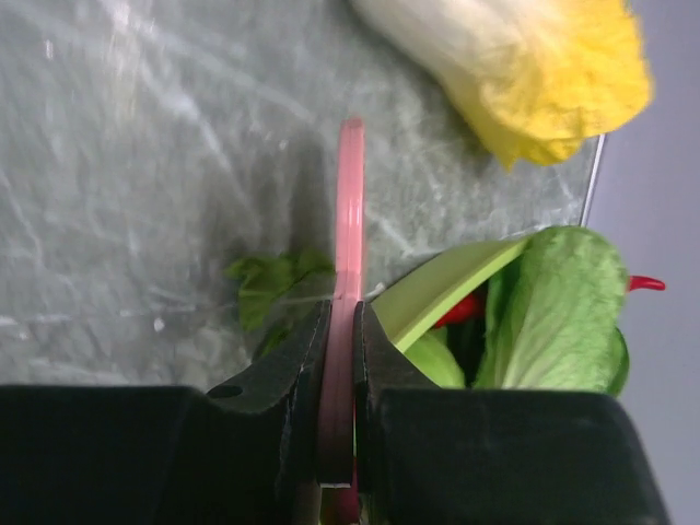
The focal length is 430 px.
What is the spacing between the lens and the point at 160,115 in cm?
22.0

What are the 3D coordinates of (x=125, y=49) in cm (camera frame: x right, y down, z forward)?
(-11.2, -10.1, 20.5)

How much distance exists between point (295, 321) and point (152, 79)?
168mm

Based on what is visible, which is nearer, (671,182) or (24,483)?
(24,483)

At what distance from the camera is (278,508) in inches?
2.41

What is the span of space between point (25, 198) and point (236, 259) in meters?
0.107

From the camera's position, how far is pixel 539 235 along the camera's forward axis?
0.286 meters

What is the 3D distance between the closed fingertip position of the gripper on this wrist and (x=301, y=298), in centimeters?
15.1

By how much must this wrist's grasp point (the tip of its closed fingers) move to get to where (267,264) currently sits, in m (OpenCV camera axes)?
(-0.050, -0.016, 0.114)

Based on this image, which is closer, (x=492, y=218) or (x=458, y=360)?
(x=458, y=360)

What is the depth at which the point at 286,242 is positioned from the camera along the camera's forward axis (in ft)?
0.917

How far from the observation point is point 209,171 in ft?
0.791

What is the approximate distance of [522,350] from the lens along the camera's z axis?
0.256m

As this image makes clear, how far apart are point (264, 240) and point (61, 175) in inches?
4.33

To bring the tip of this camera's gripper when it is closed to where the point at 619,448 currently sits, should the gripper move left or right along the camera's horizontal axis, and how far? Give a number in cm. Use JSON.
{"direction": "right", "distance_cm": 2.4}

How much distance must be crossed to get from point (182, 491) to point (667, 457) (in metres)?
0.580

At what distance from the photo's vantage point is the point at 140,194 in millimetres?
223

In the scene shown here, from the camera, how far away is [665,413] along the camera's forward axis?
0.456 metres

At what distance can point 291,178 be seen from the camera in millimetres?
272

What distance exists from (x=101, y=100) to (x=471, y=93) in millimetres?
219

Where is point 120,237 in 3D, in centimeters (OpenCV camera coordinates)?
(-12.4, -1.2, 22.2)

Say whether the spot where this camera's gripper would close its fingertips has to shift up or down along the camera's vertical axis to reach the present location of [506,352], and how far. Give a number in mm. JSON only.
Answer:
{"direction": "down", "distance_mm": 38}

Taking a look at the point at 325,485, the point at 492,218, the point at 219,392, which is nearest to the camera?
the point at 219,392

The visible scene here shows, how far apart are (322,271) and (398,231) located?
74 millimetres

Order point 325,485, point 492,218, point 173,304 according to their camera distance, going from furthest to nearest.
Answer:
point 492,218 → point 173,304 → point 325,485

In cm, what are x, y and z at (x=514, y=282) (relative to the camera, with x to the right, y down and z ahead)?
(10.5, 1.5, 28.9)
